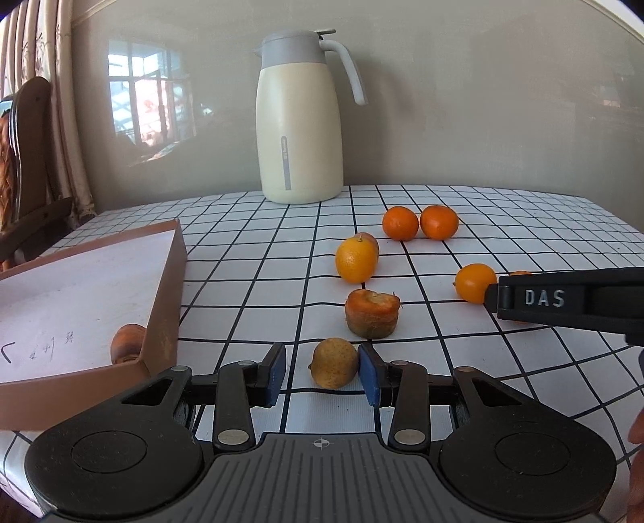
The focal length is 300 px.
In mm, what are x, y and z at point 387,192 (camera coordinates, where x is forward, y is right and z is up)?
(485, 109, 146)

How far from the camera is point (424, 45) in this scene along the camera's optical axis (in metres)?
0.417

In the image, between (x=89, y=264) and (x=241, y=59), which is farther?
(x=241, y=59)

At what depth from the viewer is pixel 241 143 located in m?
0.535

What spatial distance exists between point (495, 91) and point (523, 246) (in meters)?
0.383

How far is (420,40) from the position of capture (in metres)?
0.412

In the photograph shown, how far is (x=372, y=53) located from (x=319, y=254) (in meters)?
0.422

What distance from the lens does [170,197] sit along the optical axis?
0.593 m

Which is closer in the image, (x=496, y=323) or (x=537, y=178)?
(x=496, y=323)

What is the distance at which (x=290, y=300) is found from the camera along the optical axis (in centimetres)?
23.5

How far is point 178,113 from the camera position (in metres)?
0.503

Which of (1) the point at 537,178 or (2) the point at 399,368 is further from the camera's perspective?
(1) the point at 537,178

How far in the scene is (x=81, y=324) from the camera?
0.680 ft

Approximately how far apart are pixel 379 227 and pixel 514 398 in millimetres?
301

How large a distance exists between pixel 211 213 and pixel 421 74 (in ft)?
1.497

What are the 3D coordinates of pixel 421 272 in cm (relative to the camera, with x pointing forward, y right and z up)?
(26.1, 8.9, 0.6)

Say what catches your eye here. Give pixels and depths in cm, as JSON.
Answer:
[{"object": "bench", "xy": [502, 208], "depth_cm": 40.4}, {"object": "cut orange-brown fruit", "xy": [372, 312], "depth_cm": 18.3}, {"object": "small brownish-yellow fruit", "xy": [334, 363], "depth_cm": 14.0}, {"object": "yellow-orange citrus", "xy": [357, 259], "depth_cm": 23.3}, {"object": "cream jug", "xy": [300, 120], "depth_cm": 38.5}, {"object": "shallow brown box", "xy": [161, 306], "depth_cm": 17.0}]

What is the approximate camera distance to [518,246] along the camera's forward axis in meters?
0.294
